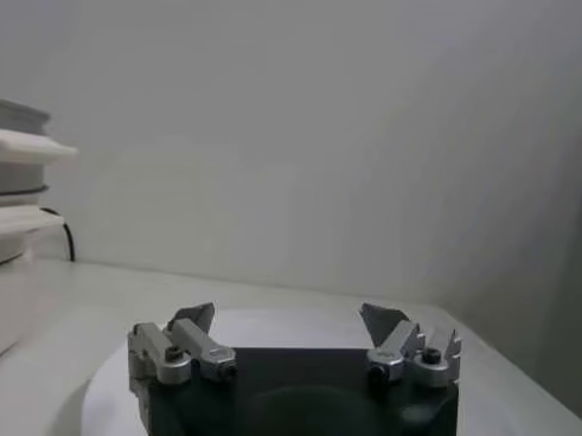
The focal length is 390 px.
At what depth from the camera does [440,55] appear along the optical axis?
62.0cm

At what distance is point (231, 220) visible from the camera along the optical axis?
2.113ft

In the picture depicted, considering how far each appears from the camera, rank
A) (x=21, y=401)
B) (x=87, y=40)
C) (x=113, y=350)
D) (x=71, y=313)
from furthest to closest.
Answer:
(x=87, y=40) > (x=71, y=313) > (x=113, y=350) > (x=21, y=401)

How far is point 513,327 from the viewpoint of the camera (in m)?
0.69

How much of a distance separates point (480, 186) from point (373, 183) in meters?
0.18

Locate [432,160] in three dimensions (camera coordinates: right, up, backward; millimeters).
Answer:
(229, 94, -644)

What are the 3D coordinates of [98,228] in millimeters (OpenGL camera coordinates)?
(-326, -17, -639)

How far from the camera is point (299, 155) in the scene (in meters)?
0.63

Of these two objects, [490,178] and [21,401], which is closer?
[21,401]

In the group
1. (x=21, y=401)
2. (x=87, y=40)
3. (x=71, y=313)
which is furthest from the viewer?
(x=87, y=40)

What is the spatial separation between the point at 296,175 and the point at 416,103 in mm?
222

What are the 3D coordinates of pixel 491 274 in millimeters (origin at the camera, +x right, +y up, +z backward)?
(341, -96, -678)

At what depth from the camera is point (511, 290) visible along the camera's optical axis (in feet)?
2.24

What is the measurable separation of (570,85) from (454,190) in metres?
0.24

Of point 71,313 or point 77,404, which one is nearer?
point 77,404

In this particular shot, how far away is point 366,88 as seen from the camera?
0.62 metres

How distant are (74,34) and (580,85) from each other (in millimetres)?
810

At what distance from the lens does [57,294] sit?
499mm

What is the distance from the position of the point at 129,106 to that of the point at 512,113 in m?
0.62

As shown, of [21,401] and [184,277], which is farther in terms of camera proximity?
[184,277]

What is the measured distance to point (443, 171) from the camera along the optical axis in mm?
648

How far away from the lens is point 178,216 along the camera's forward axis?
0.64m

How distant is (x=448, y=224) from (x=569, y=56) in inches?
12.53
